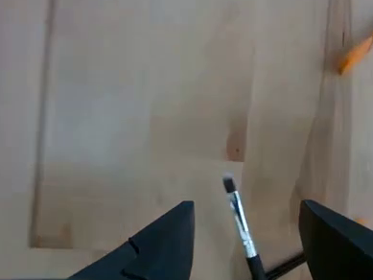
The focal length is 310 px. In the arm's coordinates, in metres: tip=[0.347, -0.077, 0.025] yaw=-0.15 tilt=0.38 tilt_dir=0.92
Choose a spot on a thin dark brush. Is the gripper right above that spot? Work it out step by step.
Thin dark brush: at (248, 244)
Going straight down, the gripper lands at: (233, 201)
Error right in the image ≈ 0.006 m
Error up in the image ≈ -0.020 m
Image right, in the arm's axes = (cos(yaw), sin(yaw)) = (cos(-0.15), sin(-0.15)) = (0.989, -0.149)
Image up, in the arm's axes = (-sin(yaw), cos(yaw)) = (0.149, 0.989)
Move = error right × image right + error up × image up = 0.006 × (0.989, -0.149) + (-0.020) × (0.149, 0.989) = (0.003, -0.021) m
New position = tip + move = (0.347, -0.077) + (0.003, -0.021) = (0.350, -0.098) m
Length of the move = √(0.003² + (-0.021)²) = 0.021 m
Lined up (within 0.02 m)? 0.021 ≥ 0.02, so no
